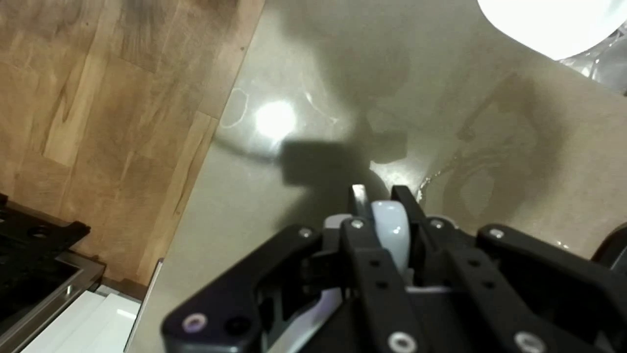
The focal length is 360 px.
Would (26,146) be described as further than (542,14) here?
Yes

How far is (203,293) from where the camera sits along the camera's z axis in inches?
3.63

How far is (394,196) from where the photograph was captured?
0.527 ft

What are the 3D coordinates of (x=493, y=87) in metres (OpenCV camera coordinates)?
(0.103, -0.053, 0.210)

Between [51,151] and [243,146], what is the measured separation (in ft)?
3.90

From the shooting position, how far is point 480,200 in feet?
0.75

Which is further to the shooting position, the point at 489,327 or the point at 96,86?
the point at 96,86

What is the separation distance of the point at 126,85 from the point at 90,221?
46.8cm

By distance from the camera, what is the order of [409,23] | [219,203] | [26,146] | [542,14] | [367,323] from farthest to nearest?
[26,146], [542,14], [219,203], [409,23], [367,323]

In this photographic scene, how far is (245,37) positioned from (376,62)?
3.075 ft

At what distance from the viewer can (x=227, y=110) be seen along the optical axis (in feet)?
0.70

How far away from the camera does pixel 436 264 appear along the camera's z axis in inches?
4.28

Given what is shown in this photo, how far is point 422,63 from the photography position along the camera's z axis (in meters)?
0.21

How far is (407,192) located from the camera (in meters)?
0.16

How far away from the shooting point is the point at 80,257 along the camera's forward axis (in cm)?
117.9

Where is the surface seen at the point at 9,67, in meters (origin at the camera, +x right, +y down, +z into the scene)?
(-0.896, -0.319, 1.049)

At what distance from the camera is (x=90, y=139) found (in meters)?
1.11

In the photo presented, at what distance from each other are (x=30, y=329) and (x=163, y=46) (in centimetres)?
81.0

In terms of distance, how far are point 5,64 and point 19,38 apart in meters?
0.09

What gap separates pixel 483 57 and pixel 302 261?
0.550ft

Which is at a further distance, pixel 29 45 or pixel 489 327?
pixel 29 45

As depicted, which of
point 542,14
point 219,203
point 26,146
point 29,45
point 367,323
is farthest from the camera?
point 26,146

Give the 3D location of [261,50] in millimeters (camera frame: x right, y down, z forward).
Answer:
(-31, -72, 204)
